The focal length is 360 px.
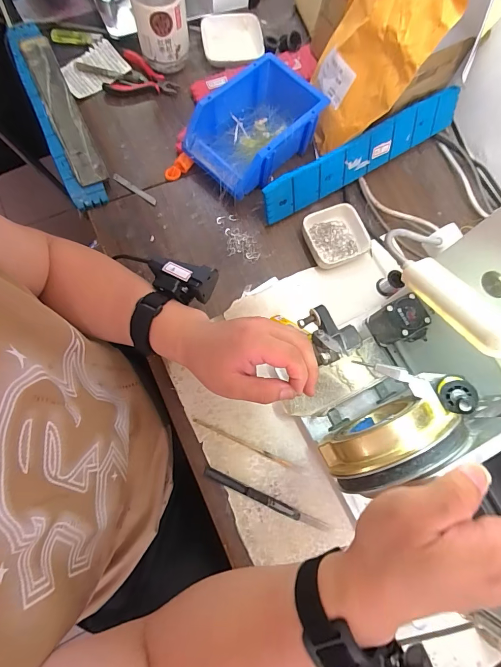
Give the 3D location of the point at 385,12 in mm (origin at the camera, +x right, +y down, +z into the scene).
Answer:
(158, -376, 422)

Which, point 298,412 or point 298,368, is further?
point 298,412

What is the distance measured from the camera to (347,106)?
51.5cm

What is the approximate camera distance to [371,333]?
45.7 centimetres

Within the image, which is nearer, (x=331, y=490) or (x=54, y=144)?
(x=331, y=490)

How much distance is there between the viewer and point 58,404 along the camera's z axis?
347 millimetres

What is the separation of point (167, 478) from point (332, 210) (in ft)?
1.504

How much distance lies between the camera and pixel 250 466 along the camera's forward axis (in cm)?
45.8

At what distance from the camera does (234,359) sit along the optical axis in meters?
0.331

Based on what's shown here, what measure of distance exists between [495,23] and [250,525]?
2.410 feet

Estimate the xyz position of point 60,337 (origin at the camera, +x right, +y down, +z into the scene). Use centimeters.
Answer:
(-19.5, 0.4, 37.1)

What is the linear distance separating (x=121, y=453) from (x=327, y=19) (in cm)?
70.6

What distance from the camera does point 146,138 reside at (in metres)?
0.570

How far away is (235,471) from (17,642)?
25.3 centimetres

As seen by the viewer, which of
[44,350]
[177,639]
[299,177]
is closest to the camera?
[177,639]

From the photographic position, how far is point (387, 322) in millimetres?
417

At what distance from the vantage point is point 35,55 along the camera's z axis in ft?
1.837

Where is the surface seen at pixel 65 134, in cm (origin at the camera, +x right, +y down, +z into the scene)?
(-27.4, -29.5, 53.4)

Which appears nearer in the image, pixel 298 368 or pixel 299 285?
pixel 298 368

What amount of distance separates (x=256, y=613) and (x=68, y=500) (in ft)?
0.640

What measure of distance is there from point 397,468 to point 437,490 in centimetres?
5.8

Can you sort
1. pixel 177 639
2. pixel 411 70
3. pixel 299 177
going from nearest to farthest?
pixel 177 639 < pixel 411 70 < pixel 299 177

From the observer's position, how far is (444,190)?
0.607 meters
